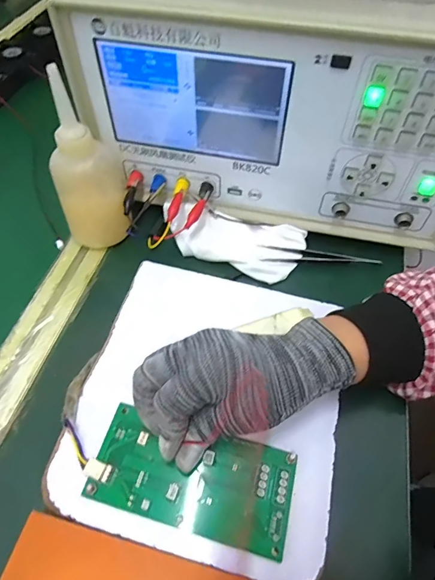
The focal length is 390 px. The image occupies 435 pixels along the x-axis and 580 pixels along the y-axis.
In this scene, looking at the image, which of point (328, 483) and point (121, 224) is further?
point (121, 224)

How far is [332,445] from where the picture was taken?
281 mm

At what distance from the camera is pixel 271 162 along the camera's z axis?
355 mm

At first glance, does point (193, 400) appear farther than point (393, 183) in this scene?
No

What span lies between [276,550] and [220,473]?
57 mm

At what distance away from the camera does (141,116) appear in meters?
0.349

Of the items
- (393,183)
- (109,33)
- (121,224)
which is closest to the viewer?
(109,33)

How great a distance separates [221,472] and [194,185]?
0.268m

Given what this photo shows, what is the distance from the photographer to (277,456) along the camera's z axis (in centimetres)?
27.4

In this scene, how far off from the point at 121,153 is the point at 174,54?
4.59 inches

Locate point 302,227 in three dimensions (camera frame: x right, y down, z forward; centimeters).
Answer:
(8.8, -6.4, 39.7)

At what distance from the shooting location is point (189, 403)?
236 millimetres

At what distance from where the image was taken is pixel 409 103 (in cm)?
28.6

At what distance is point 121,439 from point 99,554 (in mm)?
73

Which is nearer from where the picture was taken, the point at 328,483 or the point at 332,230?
the point at 328,483

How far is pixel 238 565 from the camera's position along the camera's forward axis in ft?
0.788

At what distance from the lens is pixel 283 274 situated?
37.8 cm

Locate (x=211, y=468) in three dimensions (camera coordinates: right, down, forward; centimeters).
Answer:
(-0.4, 12.3, 26.7)

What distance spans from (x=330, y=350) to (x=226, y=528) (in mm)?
133

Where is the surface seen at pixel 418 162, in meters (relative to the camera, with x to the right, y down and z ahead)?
(0.166, -0.106, 0.320)

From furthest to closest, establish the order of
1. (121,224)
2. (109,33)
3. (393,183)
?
(121,224) > (393,183) > (109,33)

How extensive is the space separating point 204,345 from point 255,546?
132 millimetres

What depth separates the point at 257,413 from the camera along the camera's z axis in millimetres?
240
